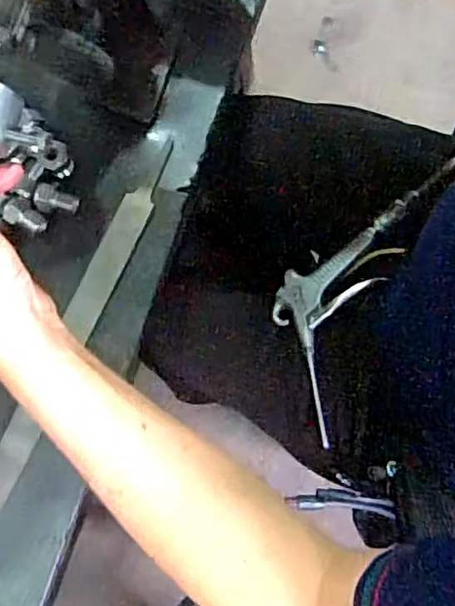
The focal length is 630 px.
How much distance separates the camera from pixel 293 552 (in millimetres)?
313

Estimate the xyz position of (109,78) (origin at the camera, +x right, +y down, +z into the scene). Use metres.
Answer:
(-0.091, -0.175, 0.484)

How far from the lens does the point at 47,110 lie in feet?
1.581

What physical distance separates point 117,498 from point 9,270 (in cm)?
12.4

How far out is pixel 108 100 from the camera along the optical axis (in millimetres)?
491

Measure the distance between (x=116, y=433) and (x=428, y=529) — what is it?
313 millimetres

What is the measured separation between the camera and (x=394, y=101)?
44.73 inches

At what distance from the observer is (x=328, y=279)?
59.9 centimetres

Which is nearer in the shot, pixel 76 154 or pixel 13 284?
pixel 13 284

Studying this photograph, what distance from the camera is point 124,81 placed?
48.7 cm

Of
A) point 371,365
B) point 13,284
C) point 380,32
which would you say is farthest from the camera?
point 380,32

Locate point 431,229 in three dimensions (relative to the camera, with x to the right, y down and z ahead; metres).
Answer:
(0.187, -0.068, 0.563)

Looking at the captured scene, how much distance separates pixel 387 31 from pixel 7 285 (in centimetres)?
105.9

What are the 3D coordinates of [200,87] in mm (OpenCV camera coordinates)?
(-22, -175, 502)

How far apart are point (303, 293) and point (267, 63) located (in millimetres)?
696

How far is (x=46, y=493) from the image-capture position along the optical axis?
1.514 feet

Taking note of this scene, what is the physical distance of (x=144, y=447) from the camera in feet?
1.051

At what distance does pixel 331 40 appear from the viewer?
1.155 metres

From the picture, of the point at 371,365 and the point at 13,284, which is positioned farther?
the point at 371,365

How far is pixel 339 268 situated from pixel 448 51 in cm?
75.6

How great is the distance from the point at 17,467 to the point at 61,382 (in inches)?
6.86

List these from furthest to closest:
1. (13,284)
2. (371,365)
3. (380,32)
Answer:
(380,32) → (371,365) → (13,284)

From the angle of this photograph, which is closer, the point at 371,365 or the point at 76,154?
the point at 76,154
